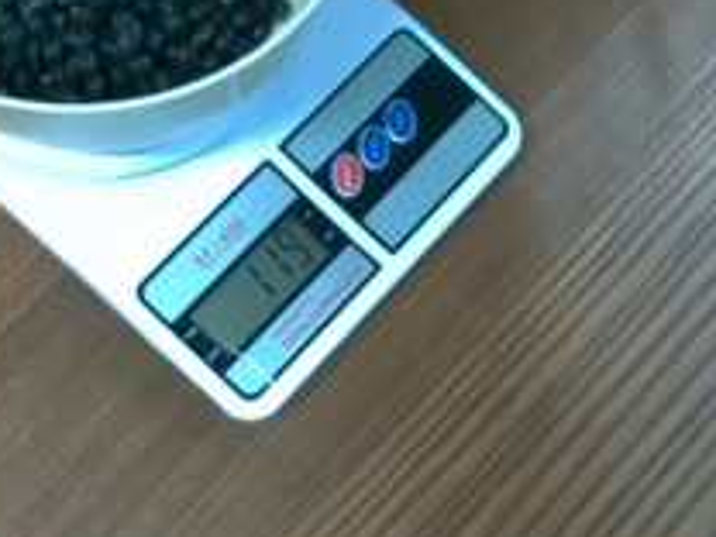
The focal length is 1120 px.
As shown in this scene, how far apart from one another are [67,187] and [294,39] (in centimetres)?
10.1

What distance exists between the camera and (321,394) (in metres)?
0.390

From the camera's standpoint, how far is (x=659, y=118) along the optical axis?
1.442 feet

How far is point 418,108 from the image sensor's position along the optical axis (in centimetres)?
40.7

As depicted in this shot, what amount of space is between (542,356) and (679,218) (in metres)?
0.077

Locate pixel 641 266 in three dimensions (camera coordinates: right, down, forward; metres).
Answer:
(0.103, 0.000, 0.419)

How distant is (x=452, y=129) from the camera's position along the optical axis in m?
0.408

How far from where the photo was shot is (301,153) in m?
0.394

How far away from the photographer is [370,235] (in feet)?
1.288

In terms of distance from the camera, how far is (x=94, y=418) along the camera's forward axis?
37.8 cm

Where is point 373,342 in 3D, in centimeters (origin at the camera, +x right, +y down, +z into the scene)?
(0.5, 2.7, 39.8)

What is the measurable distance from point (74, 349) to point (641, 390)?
20.2 cm

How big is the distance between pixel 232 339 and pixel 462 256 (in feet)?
0.305

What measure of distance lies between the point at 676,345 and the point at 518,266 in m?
0.064

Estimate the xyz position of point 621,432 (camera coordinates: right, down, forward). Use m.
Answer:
(0.092, 0.058, 0.397)

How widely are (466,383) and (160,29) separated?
0.521 feet

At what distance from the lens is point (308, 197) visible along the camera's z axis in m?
0.392

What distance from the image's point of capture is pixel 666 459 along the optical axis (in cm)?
39.6
